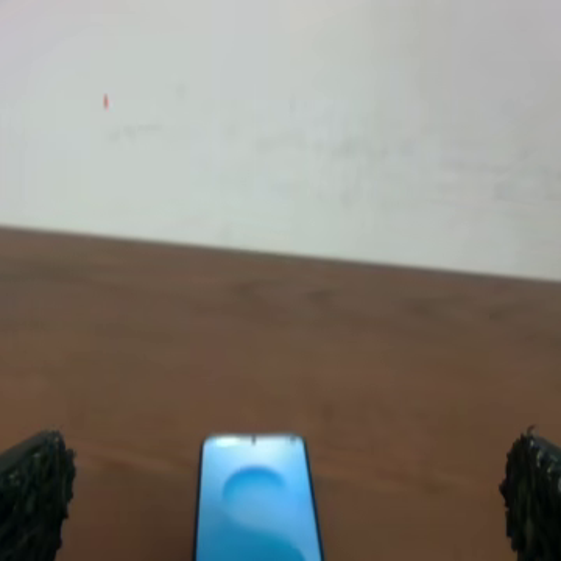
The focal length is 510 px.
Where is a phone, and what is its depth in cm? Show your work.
Position in the image: (256, 511)
Edges: (198, 497), (312, 497)
Span in pixels = 312 - 198 = 114 px
Actual span ~ 7.4 cm
Distance from the camera = focal length * actual span / span in pixels = 510 * 7.4 / 114 = 33.1 cm
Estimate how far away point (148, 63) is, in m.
0.557
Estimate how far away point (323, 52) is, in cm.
54.7
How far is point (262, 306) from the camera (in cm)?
54.8
